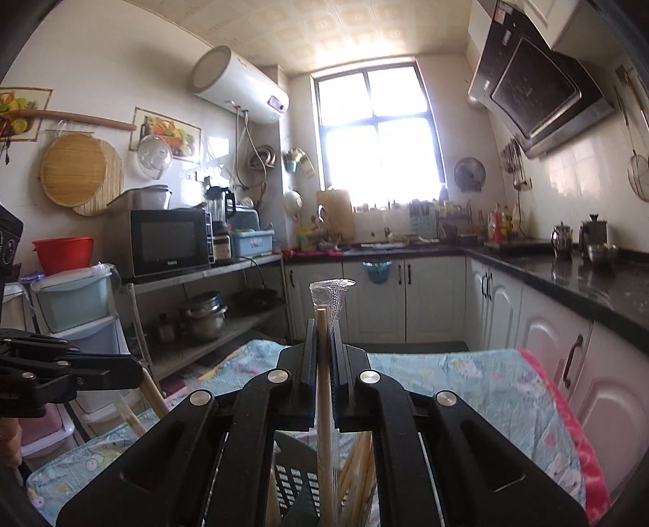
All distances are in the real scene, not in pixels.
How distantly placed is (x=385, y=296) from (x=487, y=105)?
1445mm

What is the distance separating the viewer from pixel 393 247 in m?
1.68

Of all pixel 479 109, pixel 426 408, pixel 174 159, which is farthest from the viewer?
pixel 479 109

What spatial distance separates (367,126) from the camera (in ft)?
6.75

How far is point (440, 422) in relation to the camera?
5.5cm

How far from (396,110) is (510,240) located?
5.074ft

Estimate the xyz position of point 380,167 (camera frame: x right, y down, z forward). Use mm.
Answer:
(514, -889, 2064)

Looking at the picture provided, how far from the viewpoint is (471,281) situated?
1271 mm

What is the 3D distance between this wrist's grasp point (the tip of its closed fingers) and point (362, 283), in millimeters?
1509

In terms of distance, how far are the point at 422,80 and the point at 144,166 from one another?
2395 mm

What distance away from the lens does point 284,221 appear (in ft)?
6.61

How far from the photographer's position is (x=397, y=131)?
1.97 metres

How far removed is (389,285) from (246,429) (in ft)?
5.16

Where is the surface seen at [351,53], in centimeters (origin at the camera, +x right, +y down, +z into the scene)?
(28.0, -207.9, 174.8)

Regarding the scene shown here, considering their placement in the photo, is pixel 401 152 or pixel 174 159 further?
pixel 401 152

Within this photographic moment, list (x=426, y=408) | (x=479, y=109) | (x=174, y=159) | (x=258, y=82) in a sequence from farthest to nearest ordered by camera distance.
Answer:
(x=479, y=109) → (x=258, y=82) → (x=174, y=159) → (x=426, y=408)

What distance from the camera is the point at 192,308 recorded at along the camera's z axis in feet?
3.47

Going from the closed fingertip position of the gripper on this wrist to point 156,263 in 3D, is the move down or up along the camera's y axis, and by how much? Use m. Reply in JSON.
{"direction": "up", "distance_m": 0.048}

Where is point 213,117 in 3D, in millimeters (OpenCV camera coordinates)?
(-834, -1140, 1524)

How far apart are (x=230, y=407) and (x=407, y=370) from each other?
1.660 feet

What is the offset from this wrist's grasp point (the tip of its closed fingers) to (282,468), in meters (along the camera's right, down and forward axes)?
(-0.037, 0.144, 0.038)

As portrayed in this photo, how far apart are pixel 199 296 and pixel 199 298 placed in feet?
0.16

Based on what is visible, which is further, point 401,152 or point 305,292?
point 401,152

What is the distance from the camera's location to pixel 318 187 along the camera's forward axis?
218.0 centimetres

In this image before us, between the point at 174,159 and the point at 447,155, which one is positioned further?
the point at 447,155

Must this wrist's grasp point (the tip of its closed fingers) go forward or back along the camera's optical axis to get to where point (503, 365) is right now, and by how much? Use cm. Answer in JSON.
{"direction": "forward", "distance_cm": 27.5}

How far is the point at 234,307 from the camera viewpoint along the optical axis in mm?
1629
